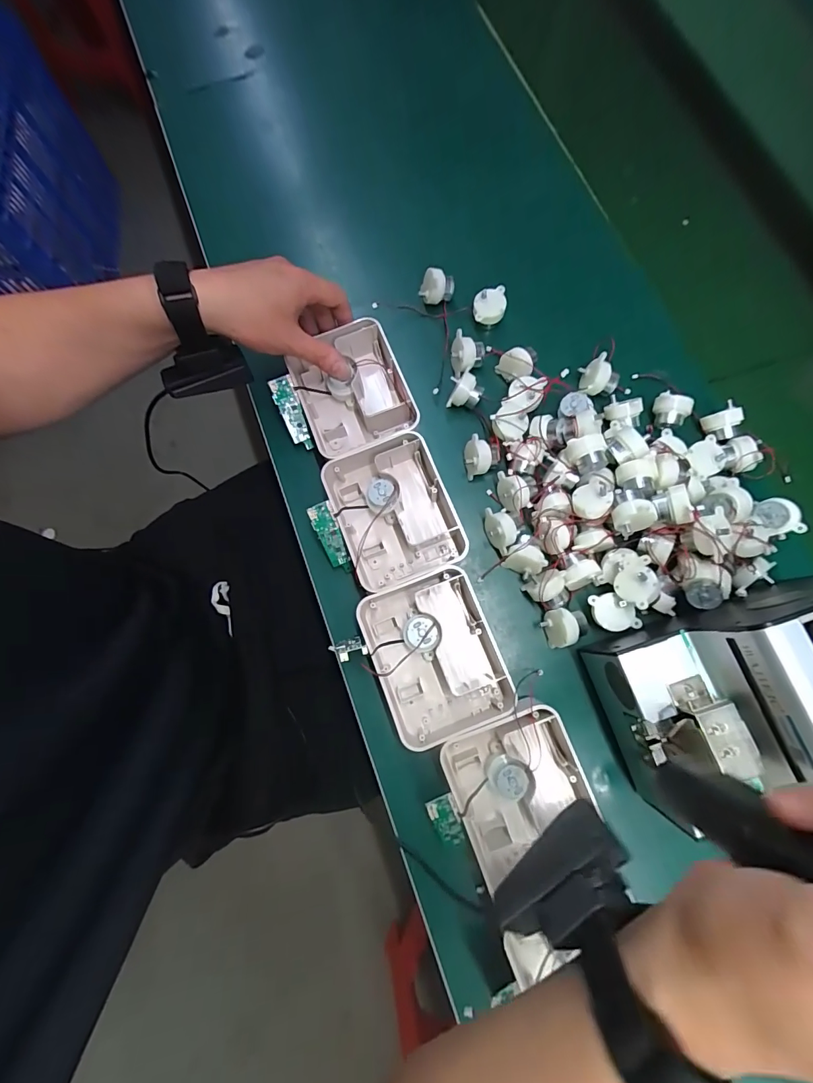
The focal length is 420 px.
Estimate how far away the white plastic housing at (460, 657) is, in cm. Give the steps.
Edges: (407, 585), (463, 732)
Real span ≈ 13.4 cm
Apparent span = √((463 - 407)² + (732 - 585)²) = 157 px
Distance = focal length × real span / apparent span = 420 × 13.4 / 157 = 35.8 cm
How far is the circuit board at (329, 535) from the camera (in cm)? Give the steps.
Edges: (316, 504), (346, 570)
Real span ≈ 6.6 cm
Apparent span = √((346 - 316)² + (570 - 504)²) = 72 px
Distance = focal length × real span / apparent span = 420 × 6.6 / 72 = 38.5 cm
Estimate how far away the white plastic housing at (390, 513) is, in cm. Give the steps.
Edges: (368, 447), (419, 577)
Real span ≈ 12.9 cm
Apparent span = √((419 - 368)² + (577 - 447)²) = 140 px
Distance = focal length × real span / apparent span = 420 × 12.9 / 140 = 38.7 cm
